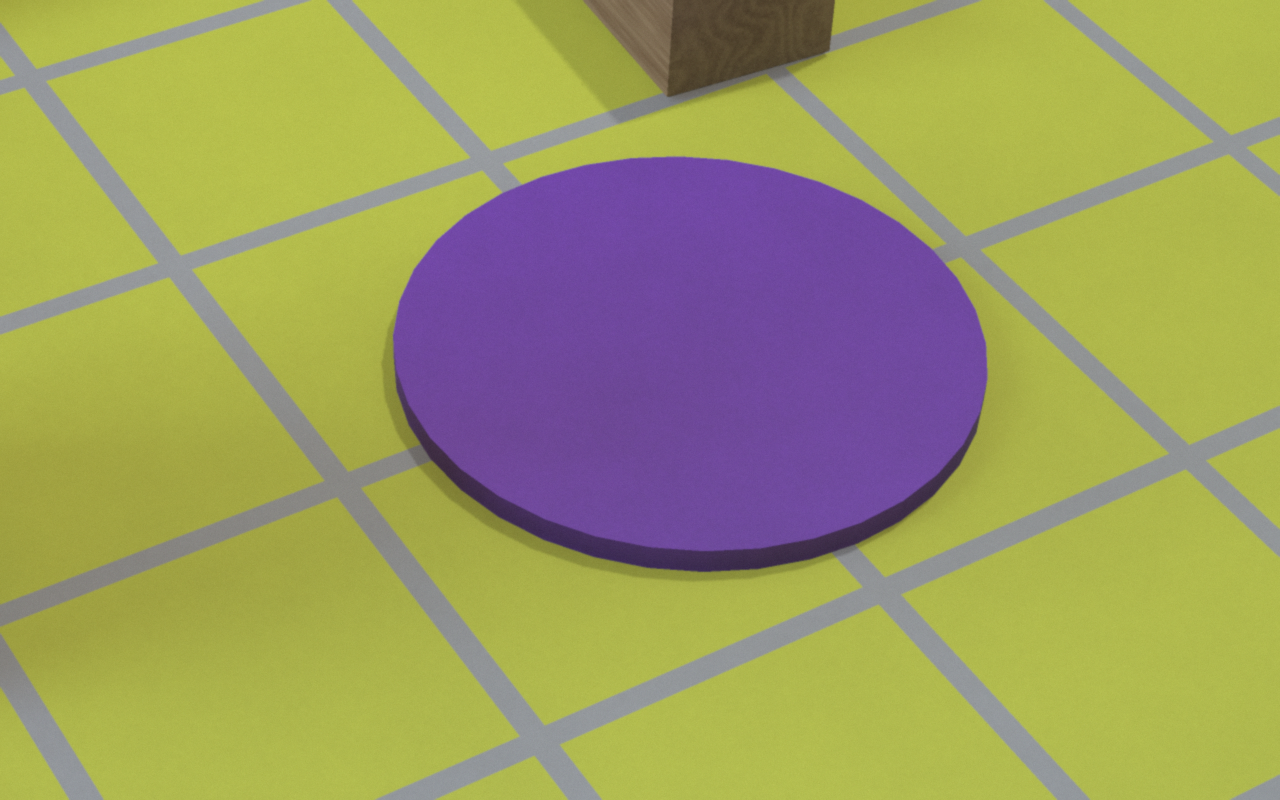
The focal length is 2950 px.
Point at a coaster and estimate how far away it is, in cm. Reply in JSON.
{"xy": [689, 363], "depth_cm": 42.0}
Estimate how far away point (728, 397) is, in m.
0.41
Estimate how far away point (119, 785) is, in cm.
36.3
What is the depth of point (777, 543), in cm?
39.4
